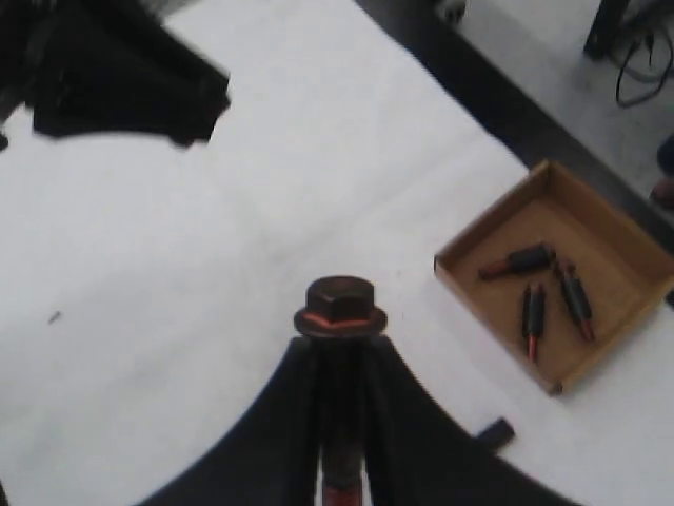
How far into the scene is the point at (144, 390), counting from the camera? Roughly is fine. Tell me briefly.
The depth of the point at (144, 390) is 51 cm.

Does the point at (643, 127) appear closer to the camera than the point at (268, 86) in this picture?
no

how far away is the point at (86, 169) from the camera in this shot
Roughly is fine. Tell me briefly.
The point at (86, 169) is at a depth of 65 cm.

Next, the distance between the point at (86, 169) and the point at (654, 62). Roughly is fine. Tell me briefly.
The distance from the point at (86, 169) to the point at (654, 62) is 150 cm.

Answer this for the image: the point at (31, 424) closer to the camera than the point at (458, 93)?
yes

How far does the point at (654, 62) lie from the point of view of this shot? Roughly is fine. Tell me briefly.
Looking through the camera, the point at (654, 62) is about 145 cm away.

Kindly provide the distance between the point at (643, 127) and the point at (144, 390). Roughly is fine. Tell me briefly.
The Euclidean distance from the point at (643, 127) to the point at (144, 390) measures 139 cm.

